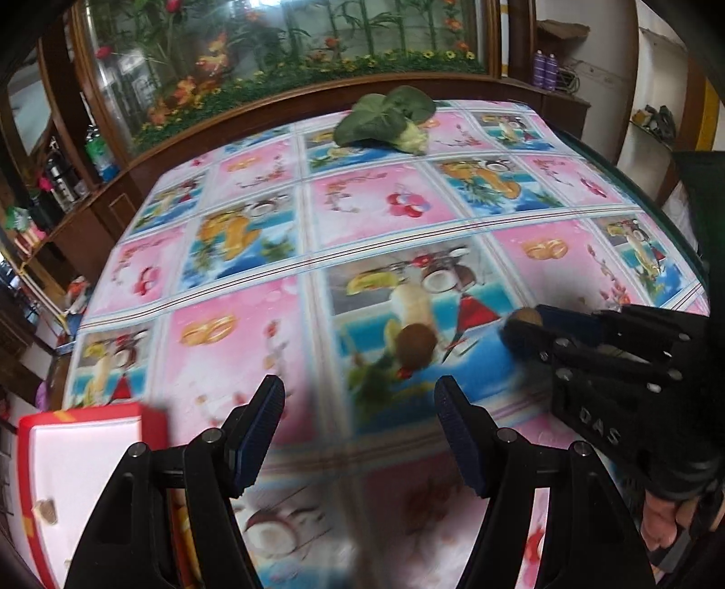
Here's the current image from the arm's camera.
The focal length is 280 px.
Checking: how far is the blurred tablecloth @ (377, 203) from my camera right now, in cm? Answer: Judging by eye, the blurred tablecloth @ (377, 203) is 25.9cm from the camera.
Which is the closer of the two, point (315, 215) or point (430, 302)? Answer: Of point (315, 215) and point (430, 302), nearest the camera position is point (430, 302).
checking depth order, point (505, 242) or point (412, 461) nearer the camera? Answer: Between point (505, 242) and point (412, 461), the one that comes first in depth is point (412, 461).
